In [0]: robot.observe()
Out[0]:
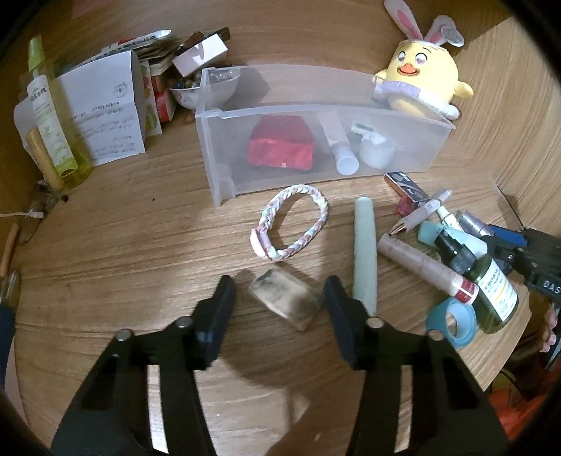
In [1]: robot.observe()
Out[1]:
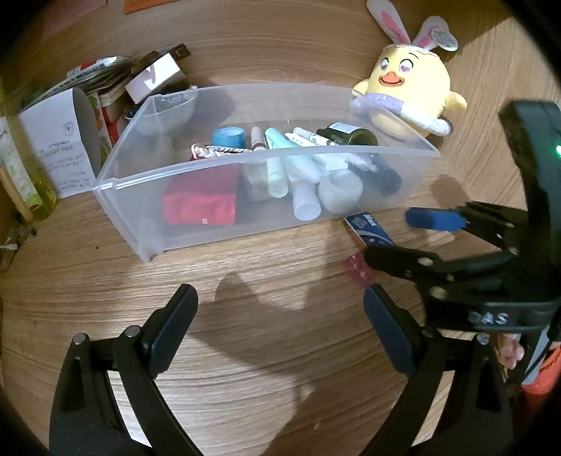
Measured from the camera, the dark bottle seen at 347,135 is 18.6 centimeters away.
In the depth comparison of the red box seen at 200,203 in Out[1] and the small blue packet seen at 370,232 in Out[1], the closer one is the red box.
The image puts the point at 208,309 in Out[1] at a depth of 12.7 centimeters.
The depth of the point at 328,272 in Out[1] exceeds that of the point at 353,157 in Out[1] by 2.4 centimeters.
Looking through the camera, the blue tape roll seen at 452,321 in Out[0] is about 11.1 centimeters away.
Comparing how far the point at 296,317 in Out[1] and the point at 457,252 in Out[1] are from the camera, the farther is the point at 457,252 in Out[1].
